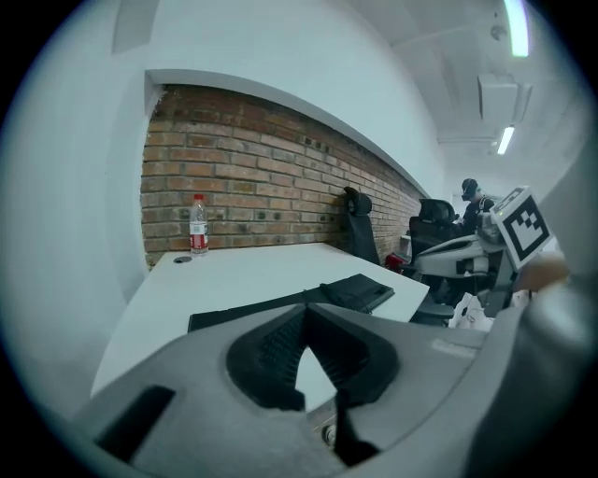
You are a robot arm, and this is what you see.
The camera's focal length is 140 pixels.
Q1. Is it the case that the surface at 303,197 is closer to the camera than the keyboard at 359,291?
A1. Nope.

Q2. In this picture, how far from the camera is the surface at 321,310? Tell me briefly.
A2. The z-distance from the camera to the surface at 321,310 is 9.5 cm.

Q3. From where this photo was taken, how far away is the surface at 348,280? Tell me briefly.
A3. The camera is separated from the surface at 348,280 by 37.3 cm.

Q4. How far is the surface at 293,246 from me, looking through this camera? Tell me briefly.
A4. From where the picture was taken, the surface at 293,246 is about 71.0 cm away.

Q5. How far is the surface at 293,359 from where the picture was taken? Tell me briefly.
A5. The surface at 293,359 appears at a camera distance of 8.5 cm.

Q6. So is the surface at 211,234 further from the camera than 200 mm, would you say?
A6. Yep.

